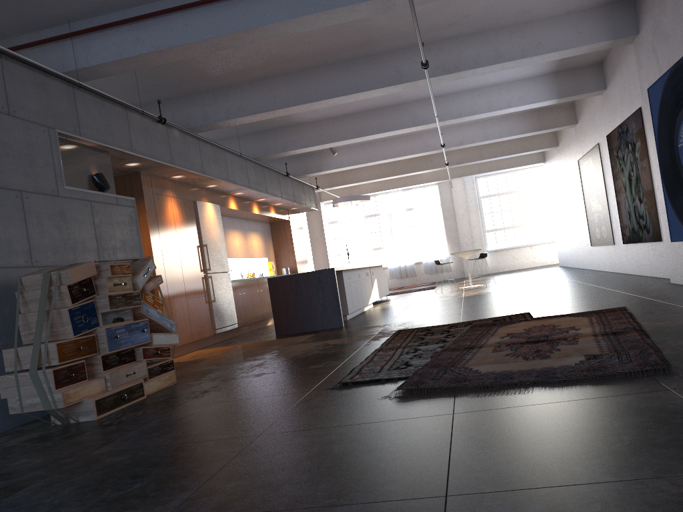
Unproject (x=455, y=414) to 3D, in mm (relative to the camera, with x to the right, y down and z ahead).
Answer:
(475, 778, 3160)

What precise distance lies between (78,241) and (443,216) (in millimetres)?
17935

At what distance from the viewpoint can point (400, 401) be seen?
3.65 m

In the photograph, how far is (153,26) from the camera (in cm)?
622

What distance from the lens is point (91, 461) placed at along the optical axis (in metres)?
3.37

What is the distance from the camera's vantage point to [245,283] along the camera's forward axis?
11661 millimetres

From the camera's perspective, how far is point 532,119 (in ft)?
45.8

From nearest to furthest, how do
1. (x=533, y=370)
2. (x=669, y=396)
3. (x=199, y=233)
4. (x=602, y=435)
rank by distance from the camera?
(x=602, y=435) < (x=669, y=396) < (x=533, y=370) < (x=199, y=233)

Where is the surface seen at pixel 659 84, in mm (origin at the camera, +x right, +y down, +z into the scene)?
(3763, -2370, 7581)

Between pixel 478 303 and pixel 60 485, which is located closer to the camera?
pixel 60 485

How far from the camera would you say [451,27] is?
320 inches

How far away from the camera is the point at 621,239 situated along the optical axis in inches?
451

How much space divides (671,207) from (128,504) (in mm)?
7577

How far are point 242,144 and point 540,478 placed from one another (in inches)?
434

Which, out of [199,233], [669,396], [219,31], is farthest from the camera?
[199,233]

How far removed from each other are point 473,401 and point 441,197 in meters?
19.9

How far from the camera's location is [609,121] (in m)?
11.0

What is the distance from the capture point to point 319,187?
17.8 meters

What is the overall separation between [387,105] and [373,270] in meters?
4.08

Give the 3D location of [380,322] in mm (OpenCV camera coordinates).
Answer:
(218, 838, 9265)

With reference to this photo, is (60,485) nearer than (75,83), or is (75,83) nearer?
(60,485)

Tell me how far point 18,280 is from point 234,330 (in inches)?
244

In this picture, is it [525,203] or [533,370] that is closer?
[533,370]
